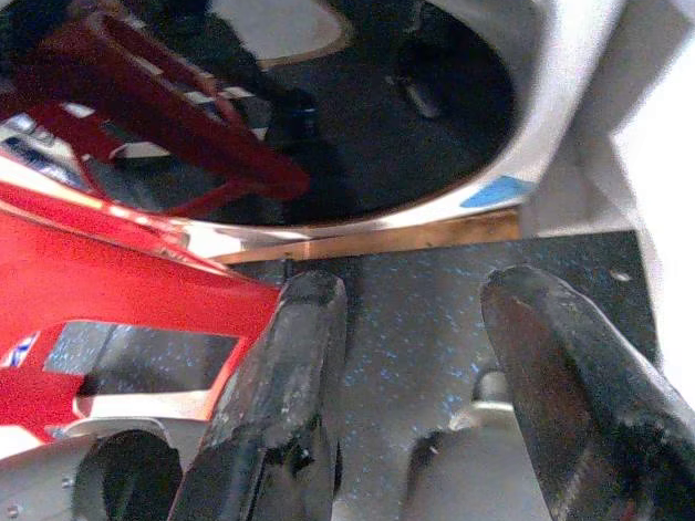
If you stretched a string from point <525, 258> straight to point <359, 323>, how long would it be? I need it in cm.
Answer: 25.6 centimeters
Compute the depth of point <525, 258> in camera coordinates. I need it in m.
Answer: 0.631 meters
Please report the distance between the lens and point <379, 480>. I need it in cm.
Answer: 61.0 centimeters
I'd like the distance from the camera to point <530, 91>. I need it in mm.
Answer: 374 millimeters
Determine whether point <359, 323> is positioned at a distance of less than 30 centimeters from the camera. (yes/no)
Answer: no
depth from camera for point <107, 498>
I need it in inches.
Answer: 10.8 inches
